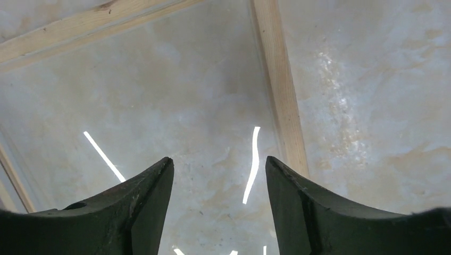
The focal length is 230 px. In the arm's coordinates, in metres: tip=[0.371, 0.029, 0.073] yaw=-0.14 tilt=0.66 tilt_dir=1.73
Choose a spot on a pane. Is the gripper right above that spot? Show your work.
Pane: at (160, 87)
Going straight down, the gripper lands at: (235, 136)
Error right in the image: about -0.068 m
Error up in the image: about 0.041 m
Image right, in the arm's axes = (cos(yaw), sin(yaw)) = (cos(-0.14), sin(-0.14)) = (0.990, -0.140)
Image up, in the arm's axes = (-sin(yaw), cos(yaw)) = (0.140, 0.990)
Move = error right * image right + error up * image up = -0.068 * (0.990, -0.140) + 0.041 * (0.140, 0.990) = (-0.062, 0.050) m
Goal = tip + move = (0.371, 0.029) + (-0.062, 0.050) = (0.309, 0.079) m
Distance to move = sqrt((-0.062)^2 + 0.050^2) = 0.080 m
Lined up (within 0.02 m)? 0.080 >= 0.02, so no
